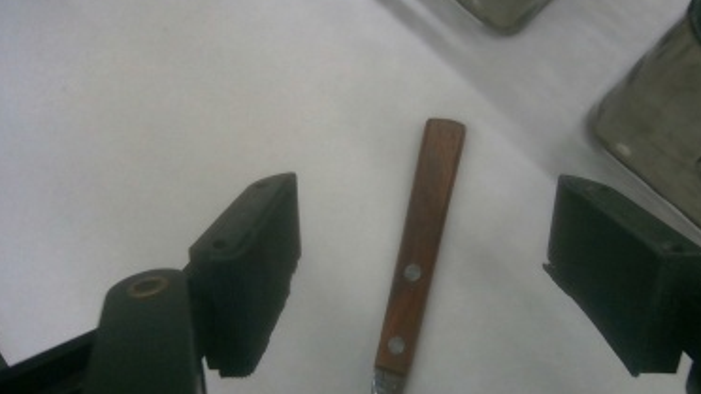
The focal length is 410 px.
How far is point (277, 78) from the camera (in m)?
0.187
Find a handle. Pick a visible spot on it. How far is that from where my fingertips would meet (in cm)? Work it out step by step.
Where the fingertips would meet: pixel (420, 195), depth ≈ 11.2 cm
Handle: pixel (417, 247), depth ≈ 15.6 cm
Forward = object depth − fingertip depth = 15.6 − 11.2 = 4.4 cm
Right of the fingertips ≈ 0.2 cm
Down from the fingertips ≈ 2.2 cm
Straight-line distance = √(forward² + right² + down²) = √(4.4² + 0.2² + 2.2²) = 4.9 cm
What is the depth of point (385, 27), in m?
0.185
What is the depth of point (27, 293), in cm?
18.0
